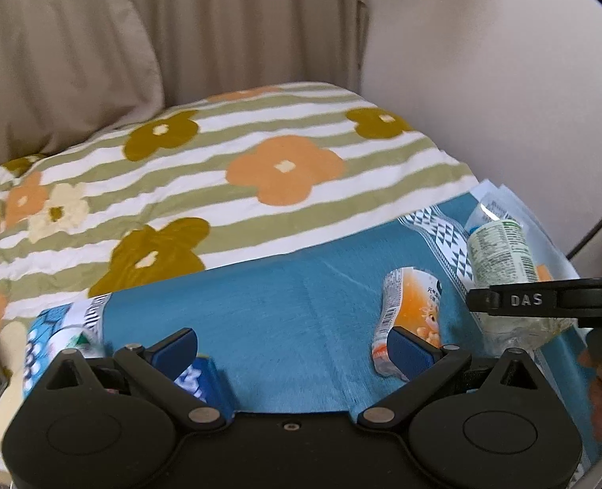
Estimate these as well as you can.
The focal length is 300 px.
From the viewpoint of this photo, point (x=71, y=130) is 36.0 inches away.
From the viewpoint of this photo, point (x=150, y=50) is 30.3 inches away.
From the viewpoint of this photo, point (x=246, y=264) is 13.1 inches away.
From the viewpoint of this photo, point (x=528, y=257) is 7.6 inches away.
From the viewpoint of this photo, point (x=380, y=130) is 33.2 inches away.
